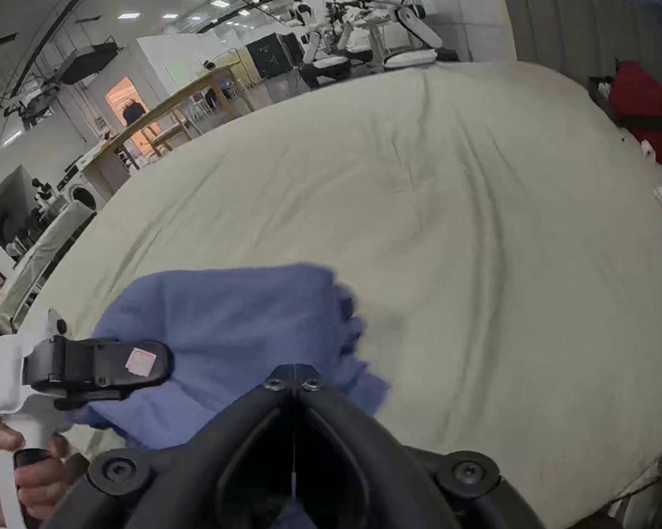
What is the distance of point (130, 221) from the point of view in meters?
0.51

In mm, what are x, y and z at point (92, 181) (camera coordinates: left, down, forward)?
(2367, -855, 1672)

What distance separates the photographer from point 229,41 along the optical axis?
16.496ft

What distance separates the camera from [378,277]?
20.8 cm

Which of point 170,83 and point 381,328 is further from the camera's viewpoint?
point 170,83

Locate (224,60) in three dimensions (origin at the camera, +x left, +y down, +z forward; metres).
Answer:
(2.867, -5.963, 5.304)

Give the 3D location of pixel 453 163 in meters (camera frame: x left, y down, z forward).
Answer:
(-0.156, -0.123, 0.280)

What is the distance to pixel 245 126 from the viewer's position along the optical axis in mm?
737

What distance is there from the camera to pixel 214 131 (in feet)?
2.94

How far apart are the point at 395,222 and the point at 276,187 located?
0.20 m

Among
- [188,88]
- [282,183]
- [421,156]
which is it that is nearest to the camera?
[421,156]

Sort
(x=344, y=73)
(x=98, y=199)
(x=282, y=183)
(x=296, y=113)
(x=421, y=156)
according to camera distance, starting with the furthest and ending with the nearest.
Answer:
(x=344, y=73), (x=98, y=199), (x=296, y=113), (x=282, y=183), (x=421, y=156)

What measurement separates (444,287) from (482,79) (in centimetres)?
67.2

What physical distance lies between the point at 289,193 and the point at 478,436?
32.9 cm

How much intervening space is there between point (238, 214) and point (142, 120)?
196.5 cm

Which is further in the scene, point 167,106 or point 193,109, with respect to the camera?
point 193,109

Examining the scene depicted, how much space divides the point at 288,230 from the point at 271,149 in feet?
0.94

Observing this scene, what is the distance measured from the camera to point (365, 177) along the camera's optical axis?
30.8 cm

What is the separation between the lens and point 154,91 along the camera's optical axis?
4.46m

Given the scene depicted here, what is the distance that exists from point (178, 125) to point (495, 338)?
3323mm

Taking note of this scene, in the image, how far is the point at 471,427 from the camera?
119mm

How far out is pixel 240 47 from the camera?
5.21 m

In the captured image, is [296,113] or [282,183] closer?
[282,183]
